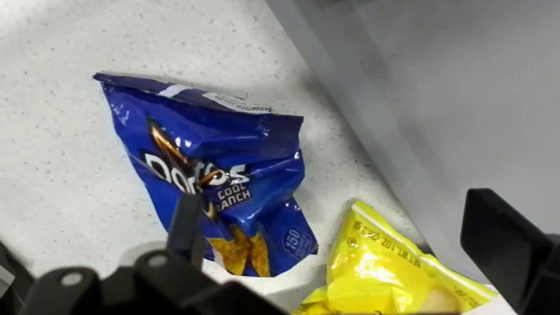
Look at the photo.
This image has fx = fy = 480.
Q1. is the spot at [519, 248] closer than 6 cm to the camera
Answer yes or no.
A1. No

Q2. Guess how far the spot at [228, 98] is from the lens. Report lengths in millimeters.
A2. 267 mm from the camera.

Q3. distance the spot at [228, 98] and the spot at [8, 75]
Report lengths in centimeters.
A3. The distance is about 13.7 cm.

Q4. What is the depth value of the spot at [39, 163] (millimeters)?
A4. That's 325 mm.

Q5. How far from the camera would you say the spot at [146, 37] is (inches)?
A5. About 10.4 in.

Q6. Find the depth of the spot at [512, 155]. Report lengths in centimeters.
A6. The camera is 30.6 cm from the spot at [512, 155].

